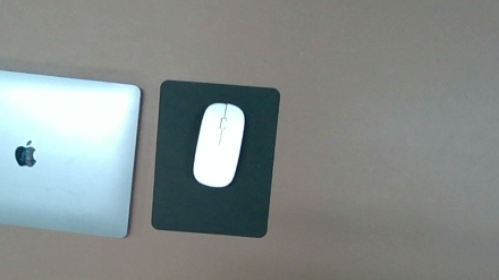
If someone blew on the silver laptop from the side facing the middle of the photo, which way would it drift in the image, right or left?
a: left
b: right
a
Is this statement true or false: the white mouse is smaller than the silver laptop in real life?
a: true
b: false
a
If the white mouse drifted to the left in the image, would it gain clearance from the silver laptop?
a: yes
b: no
b
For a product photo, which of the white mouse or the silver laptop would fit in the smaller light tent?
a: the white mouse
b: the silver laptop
a
